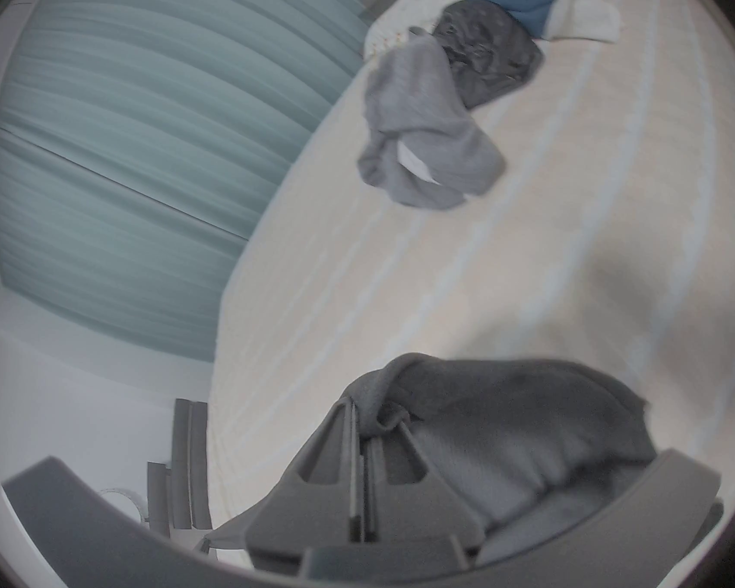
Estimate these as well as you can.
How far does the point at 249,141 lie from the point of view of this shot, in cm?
Around 97.2 cm.
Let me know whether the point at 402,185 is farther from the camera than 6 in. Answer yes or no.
yes
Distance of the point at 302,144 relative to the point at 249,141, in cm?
I get 30.0 cm.
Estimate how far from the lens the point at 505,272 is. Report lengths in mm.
163 mm or so.
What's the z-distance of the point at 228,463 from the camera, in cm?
That's 47.4 cm.
